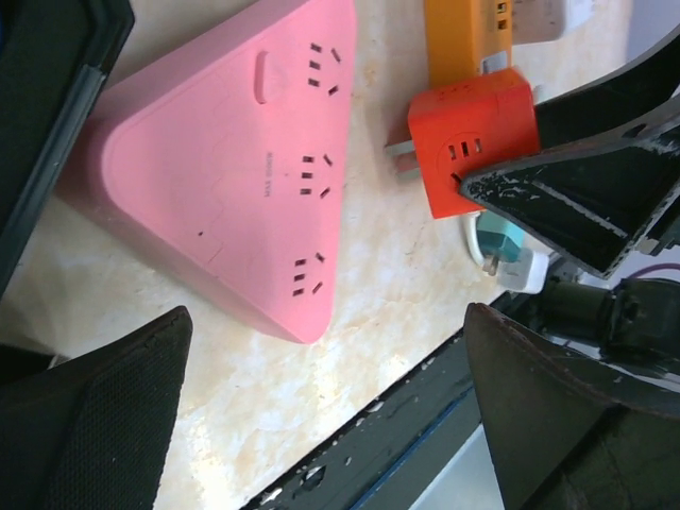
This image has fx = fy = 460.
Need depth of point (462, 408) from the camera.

16.3 inches.

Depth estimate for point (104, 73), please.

4.0 inches.

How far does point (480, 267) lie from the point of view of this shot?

15.7 inches.

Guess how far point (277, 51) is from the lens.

6.1 inches.

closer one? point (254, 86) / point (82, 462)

Point (82, 462).

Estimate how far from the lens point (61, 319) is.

6.2 inches.

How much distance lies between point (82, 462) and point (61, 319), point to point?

3.8 inches.

